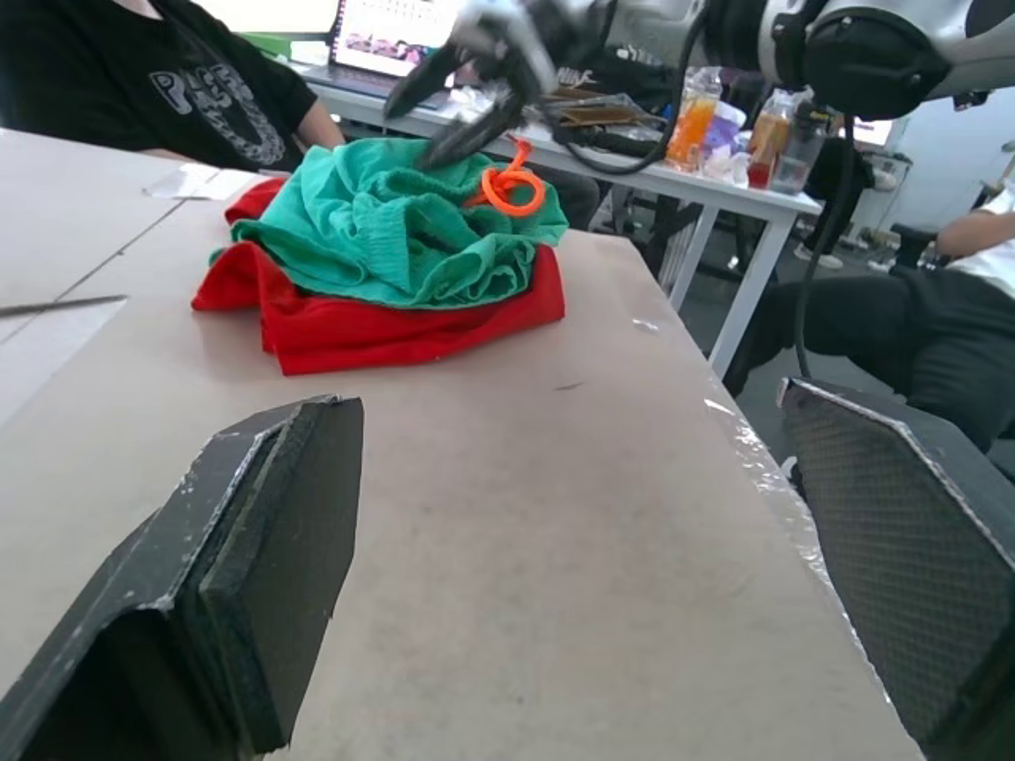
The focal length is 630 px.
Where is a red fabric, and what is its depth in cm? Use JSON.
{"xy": [319, 333], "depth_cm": 32.6}
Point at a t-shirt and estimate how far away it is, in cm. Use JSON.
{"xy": [97, 72], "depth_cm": 79.8}
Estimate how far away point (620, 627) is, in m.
0.221
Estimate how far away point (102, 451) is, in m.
0.248
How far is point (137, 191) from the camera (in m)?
0.492
